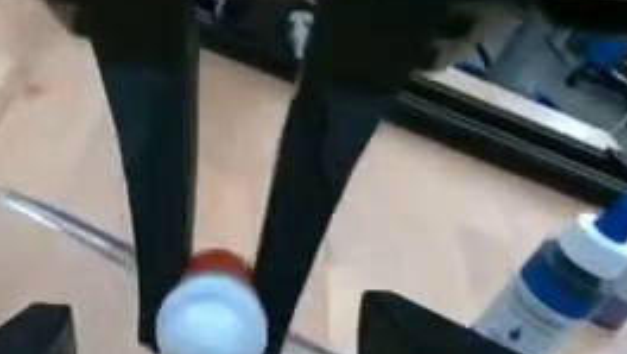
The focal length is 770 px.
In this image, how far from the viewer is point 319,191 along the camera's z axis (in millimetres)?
129

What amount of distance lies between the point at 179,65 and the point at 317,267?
0.272 m

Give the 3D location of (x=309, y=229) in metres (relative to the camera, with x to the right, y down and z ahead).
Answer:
(-0.001, 0.009, 0.129)

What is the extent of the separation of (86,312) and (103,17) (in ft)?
0.633

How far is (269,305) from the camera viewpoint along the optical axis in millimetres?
129

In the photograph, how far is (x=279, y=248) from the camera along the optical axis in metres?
0.129

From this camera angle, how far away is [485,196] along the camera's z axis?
0.546m

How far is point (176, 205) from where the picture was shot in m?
0.127

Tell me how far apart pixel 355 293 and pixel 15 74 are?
0.217 metres

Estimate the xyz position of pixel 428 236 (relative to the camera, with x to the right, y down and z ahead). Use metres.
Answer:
(0.063, 0.035, 0.468)

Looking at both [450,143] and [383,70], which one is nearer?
[383,70]

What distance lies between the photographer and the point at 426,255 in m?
0.449

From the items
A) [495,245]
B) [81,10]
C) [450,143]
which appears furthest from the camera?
[450,143]

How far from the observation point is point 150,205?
0.415 ft

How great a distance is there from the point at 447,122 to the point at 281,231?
47.1 cm

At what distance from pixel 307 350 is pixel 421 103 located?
30.1 centimetres

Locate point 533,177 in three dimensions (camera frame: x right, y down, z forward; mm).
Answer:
(155, 0, 606)

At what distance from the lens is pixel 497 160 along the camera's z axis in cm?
60.0

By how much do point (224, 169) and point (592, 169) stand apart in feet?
1.058

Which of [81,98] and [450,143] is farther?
[450,143]

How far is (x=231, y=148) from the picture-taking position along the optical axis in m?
0.448

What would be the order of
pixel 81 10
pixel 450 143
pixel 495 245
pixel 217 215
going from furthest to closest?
pixel 450 143
pixel 495 245
pixel 217 215
pixel 81 10
